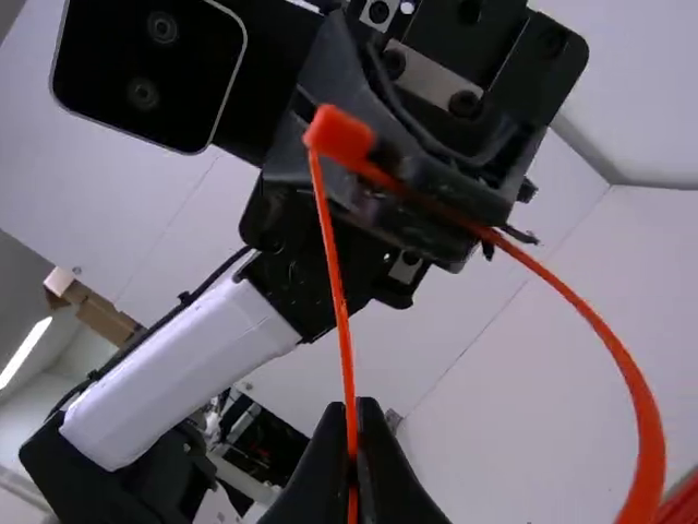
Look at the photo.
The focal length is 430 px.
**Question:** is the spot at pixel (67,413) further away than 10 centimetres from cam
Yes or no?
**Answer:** Yes.

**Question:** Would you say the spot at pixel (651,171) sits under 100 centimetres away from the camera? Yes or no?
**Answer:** Yes.

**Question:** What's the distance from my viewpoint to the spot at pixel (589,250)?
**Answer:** About 73.9 centimetres.

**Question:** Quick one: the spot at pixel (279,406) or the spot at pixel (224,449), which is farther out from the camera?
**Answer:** The spot at pixel (224,449).

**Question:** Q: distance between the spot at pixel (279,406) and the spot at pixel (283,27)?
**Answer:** About 83.7 centimetres.

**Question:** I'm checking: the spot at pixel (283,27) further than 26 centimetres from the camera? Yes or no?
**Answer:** No.

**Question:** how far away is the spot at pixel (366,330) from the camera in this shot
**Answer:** About 84.2 centimetres.

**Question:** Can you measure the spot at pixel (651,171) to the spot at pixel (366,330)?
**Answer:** About 56.4 centimetres.

